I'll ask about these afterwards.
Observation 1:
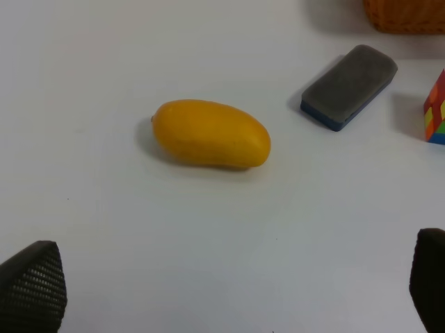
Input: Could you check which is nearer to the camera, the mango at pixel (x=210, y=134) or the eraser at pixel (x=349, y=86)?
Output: the mango
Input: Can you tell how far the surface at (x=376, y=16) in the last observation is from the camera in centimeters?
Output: approx. 35.7 cm
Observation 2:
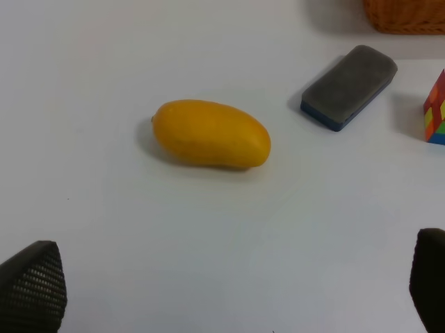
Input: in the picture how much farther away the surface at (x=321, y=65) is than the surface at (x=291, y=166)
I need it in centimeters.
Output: approx. 5.7 cm
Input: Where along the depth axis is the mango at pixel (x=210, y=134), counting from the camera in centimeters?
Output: approx. 30.8 cm
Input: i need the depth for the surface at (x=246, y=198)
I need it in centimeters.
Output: approx. 32.8 cm
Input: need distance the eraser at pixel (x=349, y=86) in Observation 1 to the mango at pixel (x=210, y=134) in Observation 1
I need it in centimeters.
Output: approx. 12.3 cm
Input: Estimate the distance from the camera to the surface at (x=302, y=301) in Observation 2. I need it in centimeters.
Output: approx. 28.3 cm
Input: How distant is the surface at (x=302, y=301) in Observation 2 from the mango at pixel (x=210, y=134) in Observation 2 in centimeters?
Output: approx. 13.3 cm
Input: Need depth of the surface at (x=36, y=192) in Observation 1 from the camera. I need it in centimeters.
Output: approx. 28.6 cm
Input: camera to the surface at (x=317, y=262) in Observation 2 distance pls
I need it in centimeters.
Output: approx. 29.6 cm
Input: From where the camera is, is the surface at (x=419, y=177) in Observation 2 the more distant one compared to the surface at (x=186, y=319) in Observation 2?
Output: yes
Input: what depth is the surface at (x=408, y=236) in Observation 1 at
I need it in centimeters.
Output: approx. 26.1 cm
